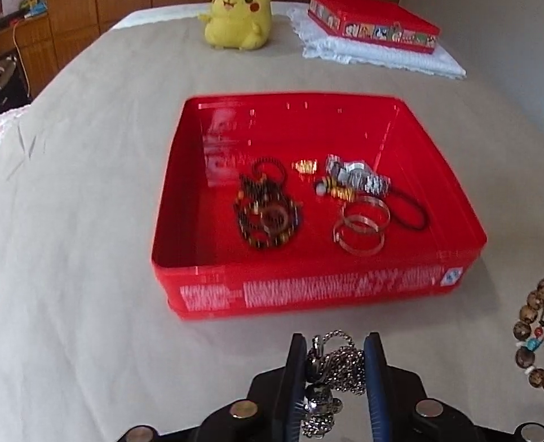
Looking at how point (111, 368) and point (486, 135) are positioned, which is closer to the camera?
point (111, 368)

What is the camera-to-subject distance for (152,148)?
0.402 meters

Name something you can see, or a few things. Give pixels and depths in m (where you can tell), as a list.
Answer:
- silver chain necklace [331,380]
- bed [53,321]: 0.252 m
- watch [358,175]: 0.344 m
- red tin [313,290]: 0.241 m

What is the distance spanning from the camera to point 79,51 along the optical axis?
1.821 metres

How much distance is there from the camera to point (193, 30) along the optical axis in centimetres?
72.6

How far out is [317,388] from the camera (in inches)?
4.22

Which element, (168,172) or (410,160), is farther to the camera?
(410,160)

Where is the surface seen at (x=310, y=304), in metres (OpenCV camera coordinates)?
(0.029, 0.063, 0.256)

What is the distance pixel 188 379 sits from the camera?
8.92 inches

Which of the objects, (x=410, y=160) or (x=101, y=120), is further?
(x=101, y=120)

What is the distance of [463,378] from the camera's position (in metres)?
0.219

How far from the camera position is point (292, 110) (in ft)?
1.258

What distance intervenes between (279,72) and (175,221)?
381mm

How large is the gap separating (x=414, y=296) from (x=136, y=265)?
0.243 m

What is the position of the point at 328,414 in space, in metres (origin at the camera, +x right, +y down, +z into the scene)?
(0.018, 0.069, 0.108)

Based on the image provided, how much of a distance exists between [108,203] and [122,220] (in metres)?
0.035

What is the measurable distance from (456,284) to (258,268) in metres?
0.173

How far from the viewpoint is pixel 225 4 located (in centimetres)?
53.5
